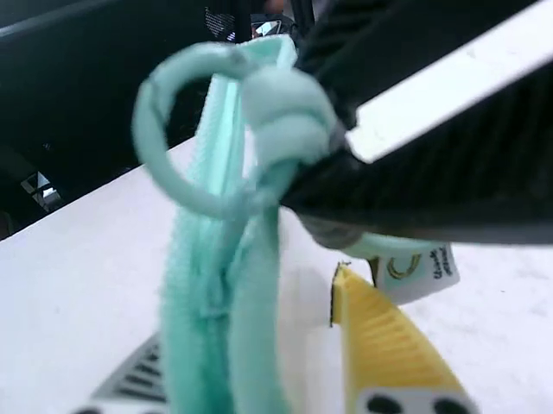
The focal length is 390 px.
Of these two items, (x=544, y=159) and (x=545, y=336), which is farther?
(x=545, y=336)

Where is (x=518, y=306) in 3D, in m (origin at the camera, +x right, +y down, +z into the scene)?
(0.166, 0.068, 0.268)

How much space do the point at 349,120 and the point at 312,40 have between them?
2.0cm

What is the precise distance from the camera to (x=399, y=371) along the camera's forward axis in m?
0.09

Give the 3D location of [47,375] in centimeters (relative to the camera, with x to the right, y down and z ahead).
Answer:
(-19.0, 13.9, 32.4)

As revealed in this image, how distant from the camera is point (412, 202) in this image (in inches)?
2.68

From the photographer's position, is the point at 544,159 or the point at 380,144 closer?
the point at 544,159

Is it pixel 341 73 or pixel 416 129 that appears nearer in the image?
pixel 341 73

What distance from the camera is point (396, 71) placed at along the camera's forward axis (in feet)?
0.28

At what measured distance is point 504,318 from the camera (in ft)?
0.87

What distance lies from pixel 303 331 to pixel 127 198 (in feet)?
0.95

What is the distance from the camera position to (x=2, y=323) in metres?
0.38

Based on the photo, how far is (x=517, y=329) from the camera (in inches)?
10.12

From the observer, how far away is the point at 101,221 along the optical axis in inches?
17.96

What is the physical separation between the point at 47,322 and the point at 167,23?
0.50 m

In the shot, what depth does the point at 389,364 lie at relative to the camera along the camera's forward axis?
0.09m

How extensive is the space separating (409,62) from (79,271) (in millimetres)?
408
